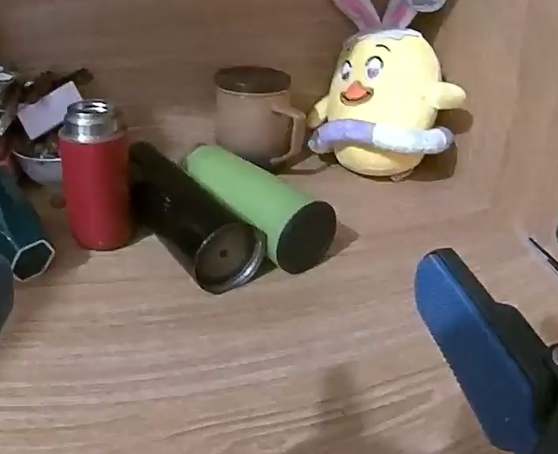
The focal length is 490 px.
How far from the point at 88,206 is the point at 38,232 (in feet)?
0.177

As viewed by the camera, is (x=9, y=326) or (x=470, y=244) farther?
(x=470, y=244)

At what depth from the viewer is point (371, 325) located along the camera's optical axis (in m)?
0.365

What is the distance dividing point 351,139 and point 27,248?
34.8 cm

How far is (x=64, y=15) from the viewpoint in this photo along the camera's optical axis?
482 millimetres

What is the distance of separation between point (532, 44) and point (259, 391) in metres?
0.411

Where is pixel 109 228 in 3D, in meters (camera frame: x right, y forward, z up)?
(-0.148, 0.410, -0.005)

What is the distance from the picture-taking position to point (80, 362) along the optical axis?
0.995 ft

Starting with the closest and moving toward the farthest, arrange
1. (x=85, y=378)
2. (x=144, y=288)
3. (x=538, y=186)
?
(x=85, y=378)
(x=144, y=288)
(x=538, y=186)

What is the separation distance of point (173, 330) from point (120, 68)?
34.9cm

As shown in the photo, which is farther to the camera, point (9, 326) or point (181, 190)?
point (181, 190)

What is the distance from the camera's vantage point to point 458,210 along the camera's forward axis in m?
0.526

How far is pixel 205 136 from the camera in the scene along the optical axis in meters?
0.623

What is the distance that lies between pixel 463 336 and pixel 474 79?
20.05 inches

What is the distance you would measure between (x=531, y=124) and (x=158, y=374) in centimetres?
42.1

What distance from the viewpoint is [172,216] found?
38.6 centimetres

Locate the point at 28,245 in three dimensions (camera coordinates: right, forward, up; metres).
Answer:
(-0.194, 0.346, -0.022)

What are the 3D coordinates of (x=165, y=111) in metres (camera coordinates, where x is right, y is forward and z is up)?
(-0.143, 0.587, 0.144)

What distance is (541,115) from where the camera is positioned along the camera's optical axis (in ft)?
1.434

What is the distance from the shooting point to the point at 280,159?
553 millimetres

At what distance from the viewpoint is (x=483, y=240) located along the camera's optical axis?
1.552 feet

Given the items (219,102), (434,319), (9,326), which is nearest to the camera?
(434,319)
